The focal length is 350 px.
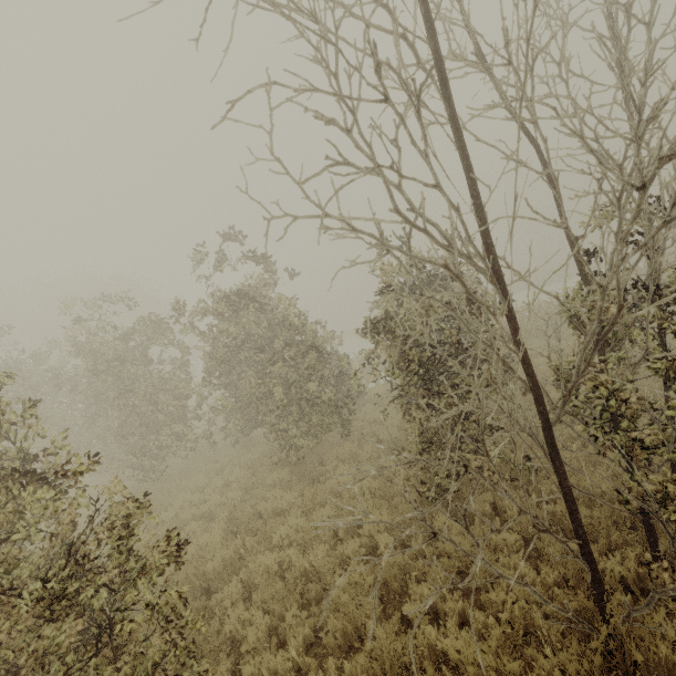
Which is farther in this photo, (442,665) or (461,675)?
(442,665)

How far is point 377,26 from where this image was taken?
3.81m

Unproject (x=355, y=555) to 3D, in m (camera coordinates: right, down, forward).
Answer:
(0.30, 3.81, 6.16)

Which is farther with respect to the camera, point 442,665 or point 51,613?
point 442,665

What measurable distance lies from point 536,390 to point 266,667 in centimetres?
470

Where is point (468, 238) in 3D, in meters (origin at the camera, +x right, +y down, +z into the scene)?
(1.19, -0.91, 3.27)

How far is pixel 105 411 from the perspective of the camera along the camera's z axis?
12.5m

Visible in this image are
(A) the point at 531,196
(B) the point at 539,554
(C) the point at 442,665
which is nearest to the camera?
(C) the point at 442,665

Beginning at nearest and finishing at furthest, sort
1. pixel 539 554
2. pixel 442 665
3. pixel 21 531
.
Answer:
pixel 21 531, pixel 442 665, pixel 539 554

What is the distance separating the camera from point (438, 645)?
13.0 feet

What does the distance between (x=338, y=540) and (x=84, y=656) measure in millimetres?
4199

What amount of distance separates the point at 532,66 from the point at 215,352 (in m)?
10.2

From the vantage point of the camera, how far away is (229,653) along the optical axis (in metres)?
5.22

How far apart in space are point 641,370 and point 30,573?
12930 millimetres

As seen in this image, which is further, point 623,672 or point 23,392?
point 23,392

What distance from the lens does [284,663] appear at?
457 cm

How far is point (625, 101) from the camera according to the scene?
16.1 feet

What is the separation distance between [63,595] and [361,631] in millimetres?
3754

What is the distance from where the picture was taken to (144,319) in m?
11.8

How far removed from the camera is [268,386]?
9366mm

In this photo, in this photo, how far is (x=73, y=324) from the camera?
11.9m

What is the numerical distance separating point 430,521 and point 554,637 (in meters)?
2.51
